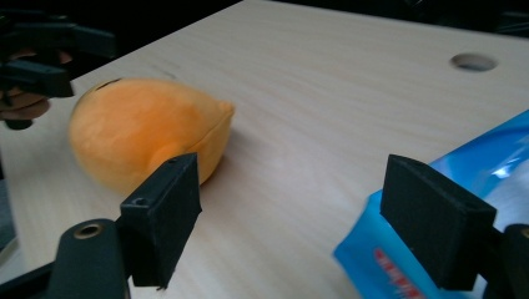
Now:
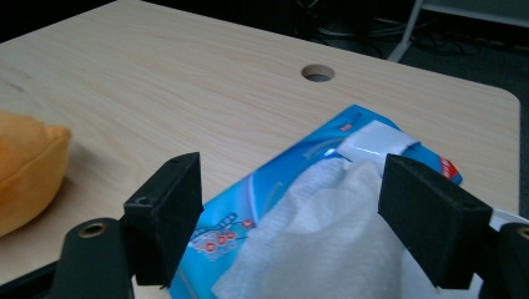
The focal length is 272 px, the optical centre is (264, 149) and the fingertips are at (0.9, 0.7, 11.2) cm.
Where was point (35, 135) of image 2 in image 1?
[213, 107]
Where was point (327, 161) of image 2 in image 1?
out of view
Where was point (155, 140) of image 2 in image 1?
[297, 124]
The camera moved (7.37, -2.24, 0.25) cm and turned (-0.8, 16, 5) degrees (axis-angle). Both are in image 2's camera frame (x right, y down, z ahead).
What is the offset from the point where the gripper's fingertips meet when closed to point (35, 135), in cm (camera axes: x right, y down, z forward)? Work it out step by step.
In image 1: (213, 107)
Lens distortion: small
Without the rotation = (213, 107) rotated by (0.8, -16, -5) degrees = (123, 107)
Parallax in x = 123 - 35 = 88 px
Pixels from centre = 123 - 264 = -141 px
Depth = (focal length × move right - pixels from centre × move ahead) / parallax = (272 × 7.37 - (-141) × 0.25) / 88 = (2004.64 - (-35.25)) / 88 = 2039.89 / 88 = 23.2 cm
Right of the camera ≈ -19.7 cm
Down from the camera ≈ -1.2 cm
Offset = (right, down, depth) - fingertips = (-19.7, -1.2, 23.2) - (0.9, 0.7, 11.2) = (-20.6, -1.9, 12.0) cm
Would closing now pinch that exact spot? no
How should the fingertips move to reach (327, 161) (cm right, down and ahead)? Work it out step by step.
In image 1: out of view, so can't triangulate
Depth by eye ≈ 18.9 cm
Right of the camera = (x - centre x) × depth / focal length = (327 - 264) × 18.9 / 272 = 4.4 cm
Down from the camera = (y - centre y) × depth / focal length = (161 - 149) × 18.9 / 272 = 0.8 cm
Offset = (right, down, depth) - fingertips = (4.4, 0.8, 18.9) - (0.9, 0.7, 11.2) = (3.5, 0.1, 7.7) cm
Would closing now pinch that exact spot? no
